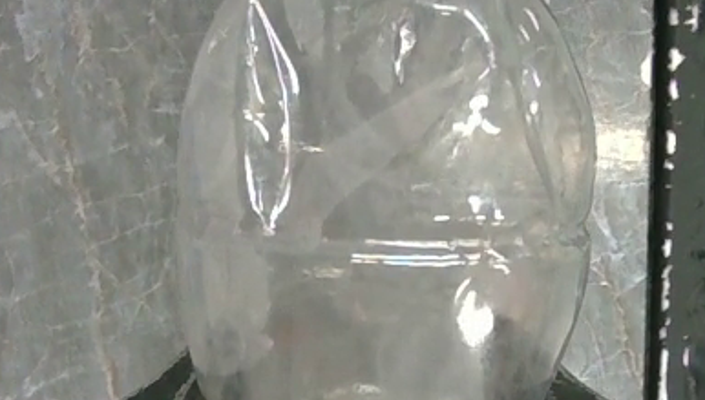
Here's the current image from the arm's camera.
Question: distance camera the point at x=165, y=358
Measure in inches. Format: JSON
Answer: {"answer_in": 11.9}

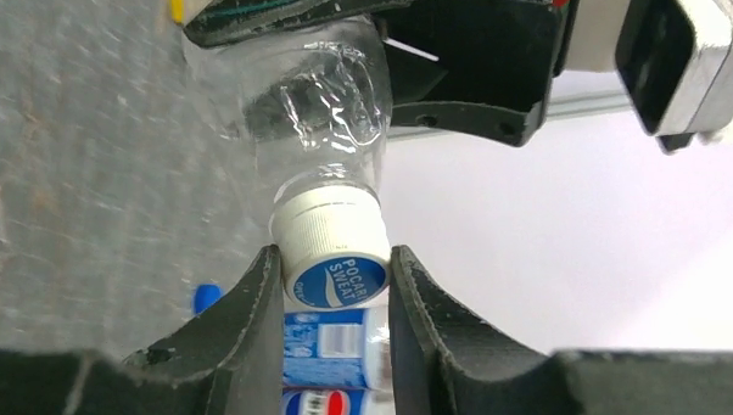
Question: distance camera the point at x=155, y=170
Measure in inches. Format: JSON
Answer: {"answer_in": 15.8}

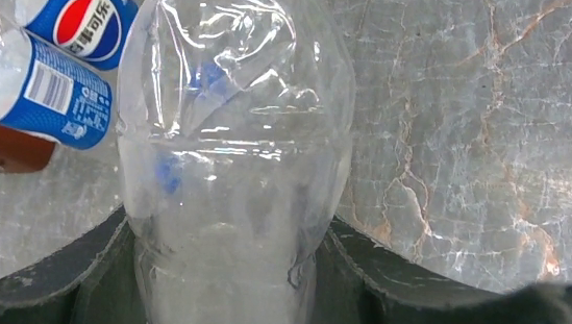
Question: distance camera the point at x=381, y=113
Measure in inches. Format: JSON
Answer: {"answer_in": 12.7}

